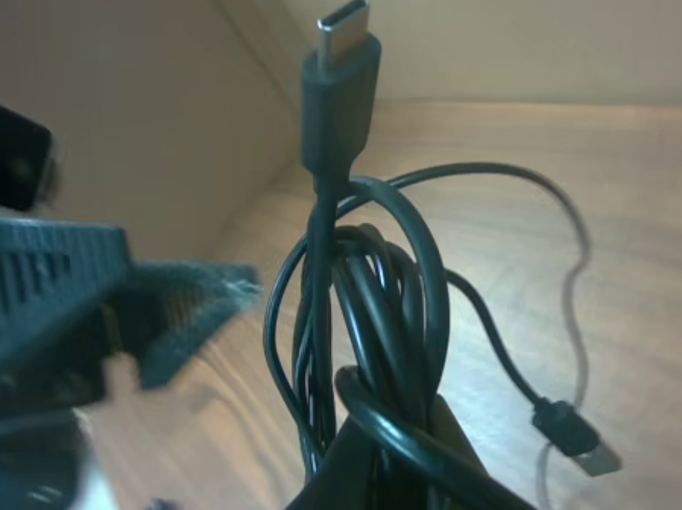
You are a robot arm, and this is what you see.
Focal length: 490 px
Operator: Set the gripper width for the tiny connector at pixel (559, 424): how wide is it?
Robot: 3.3 centimetres
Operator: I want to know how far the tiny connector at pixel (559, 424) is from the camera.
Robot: 43.4 centimetres
